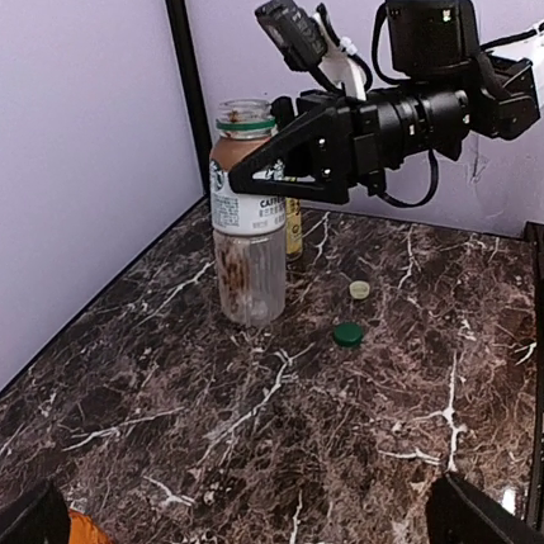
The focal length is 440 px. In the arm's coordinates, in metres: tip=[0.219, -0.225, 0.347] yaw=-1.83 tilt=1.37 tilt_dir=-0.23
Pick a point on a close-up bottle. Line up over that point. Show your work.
Close-up bottle: at (247, 222)
Spot straight below the gripper: below the picture
Gap right in the picture ≈ -0.007 m
Gap up in the picture ≈ 0.229 m
Picture right, in the arm's axes = (cos(yaw), sin(yaw)) = (cos(-1.83), sin(-1.83)) = (-0.256, -0.967)
Picture up, in the arm's axes = (-sin(yaw), cos(yaw)) = (0.967, -0.256)
Move = gap right × picture right + gap up × picture up = -0.007 × (-0.256, -0.967) + 0.229 × (0.967, -0.256) = (0.223, -0.052) m
New position = tip + move = (0.219, -0.225) + (0.223, -0.052) = (0.442, -0.277) m
Distance to move = √(0.223² + (-0.052)²) = 0.229 m
Lined up already (within 0.02 m)? 0.229 ≥ 0.02, so no
